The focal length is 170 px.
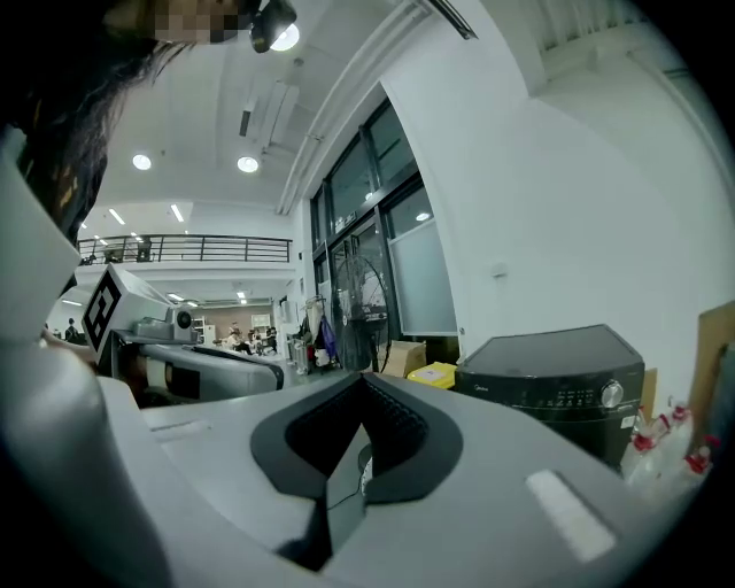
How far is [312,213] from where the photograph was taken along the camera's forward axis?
438.2cm

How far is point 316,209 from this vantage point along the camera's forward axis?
433.0 cm

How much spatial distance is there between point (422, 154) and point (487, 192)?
0.779m

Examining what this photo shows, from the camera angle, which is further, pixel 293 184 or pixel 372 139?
pixel 293 184

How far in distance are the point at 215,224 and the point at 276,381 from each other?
18.919 ft

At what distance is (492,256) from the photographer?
3.273 ft

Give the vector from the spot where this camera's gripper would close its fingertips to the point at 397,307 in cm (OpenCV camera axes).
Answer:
(42.4, 13.6, 203.4)

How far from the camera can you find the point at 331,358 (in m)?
3.121

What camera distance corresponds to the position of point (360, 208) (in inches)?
100.84

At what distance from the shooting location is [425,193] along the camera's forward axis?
5.917ft

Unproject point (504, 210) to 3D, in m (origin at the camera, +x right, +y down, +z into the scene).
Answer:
(0.907, -0.526, 0.889)

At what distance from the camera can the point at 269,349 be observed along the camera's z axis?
5954 mm

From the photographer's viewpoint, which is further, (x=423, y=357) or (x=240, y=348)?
(x=240, y=348)

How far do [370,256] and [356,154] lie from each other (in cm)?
215.0

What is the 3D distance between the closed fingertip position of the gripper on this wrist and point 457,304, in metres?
1.315

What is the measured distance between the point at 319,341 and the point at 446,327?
2.339m

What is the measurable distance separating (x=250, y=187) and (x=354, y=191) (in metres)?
3.354

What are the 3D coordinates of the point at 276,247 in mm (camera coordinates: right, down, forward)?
(-2597, -1315, 4744)

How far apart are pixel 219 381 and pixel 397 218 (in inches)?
95.06

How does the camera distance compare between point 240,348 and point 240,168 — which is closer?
point 240,168

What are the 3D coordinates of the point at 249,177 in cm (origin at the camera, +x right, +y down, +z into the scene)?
(-305.2, -305.9, 366.1)

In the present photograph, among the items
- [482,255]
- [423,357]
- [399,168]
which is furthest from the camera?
[399,168]

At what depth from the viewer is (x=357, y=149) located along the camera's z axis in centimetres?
280.7

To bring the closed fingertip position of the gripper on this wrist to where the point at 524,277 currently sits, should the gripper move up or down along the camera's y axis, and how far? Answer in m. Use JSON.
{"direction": "up", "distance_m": 0.142}

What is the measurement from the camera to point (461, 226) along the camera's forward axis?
115.9 centimetres

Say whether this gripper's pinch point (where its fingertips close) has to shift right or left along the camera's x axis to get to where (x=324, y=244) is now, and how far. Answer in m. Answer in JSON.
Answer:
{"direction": "left", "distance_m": 0.874}

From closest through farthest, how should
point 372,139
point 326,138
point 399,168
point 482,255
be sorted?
point 482,255 → point 399,168 → point 372,139 → point 326,138
